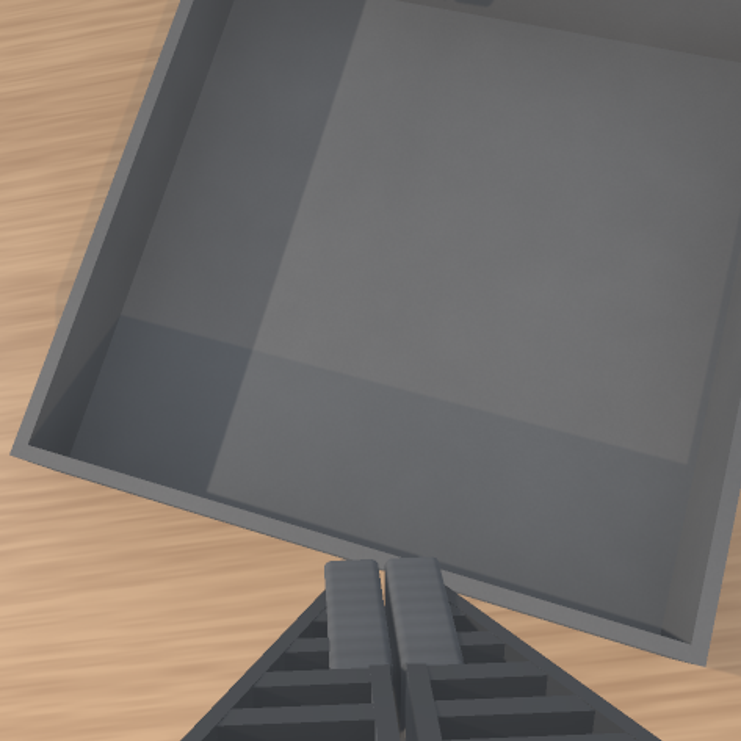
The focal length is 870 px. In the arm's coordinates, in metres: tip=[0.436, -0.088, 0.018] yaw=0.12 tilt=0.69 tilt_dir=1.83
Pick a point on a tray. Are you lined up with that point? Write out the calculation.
Tray: at (450, 290)
Spot straight below the gripper: (396, 597)
Gap right in the picture ≈ 0.021 m
Gap up in the picture ≈ 0.083 m
Picture right, in the arm's axes = (cos(yaw), sin(yaw)) = (cos(0.12), sin(0.12)) = (0.993, 0.120)
Picture up, in the arm's axes = (-sin(yaw), cos(yaw)) = (-0.120, 0.993)
Move = gap right · picture right + gap up · picture up = 0.021 · (0.993, 0.120) + 0.083 · (-0.120, 0.993) = (0.011, 0.085) m
New position = tip + move = (0.436, -0.088) + (0.011, 0.085) = (0.447, -0.003) m
Length of the move = √(0.011² + 0.085²) = 0.086 m
Lined up (within 0.02 m)? 0.086 ≥ 0.02, so no
